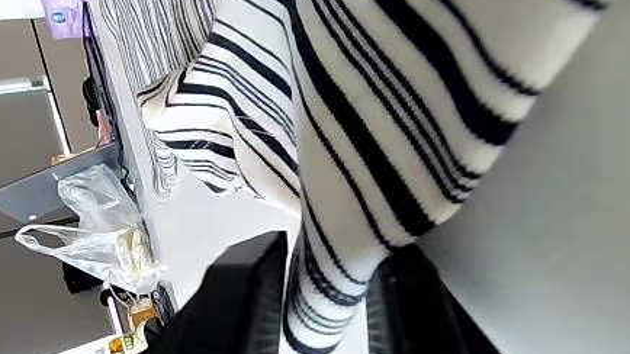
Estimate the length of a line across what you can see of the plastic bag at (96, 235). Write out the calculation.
Actual span ≈ 18.8 cm
Edge pixels: (82, 270), (119, 183)
Span in the image = √((119 - 82)² + (270 - 183)²) = 95 px
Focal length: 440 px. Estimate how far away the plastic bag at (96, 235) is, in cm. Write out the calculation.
Depth = focal length · actual span / span in the image = 440 · 18.8 / 95 = 87.1 cm
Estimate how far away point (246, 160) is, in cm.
15.1
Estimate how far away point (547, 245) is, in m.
0.078
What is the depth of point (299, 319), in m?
0.093
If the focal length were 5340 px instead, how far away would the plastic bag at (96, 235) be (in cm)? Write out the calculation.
Depth = focal length · actual span / span in the image = 5340 · 18.8 / 95 = 1056.8 cm
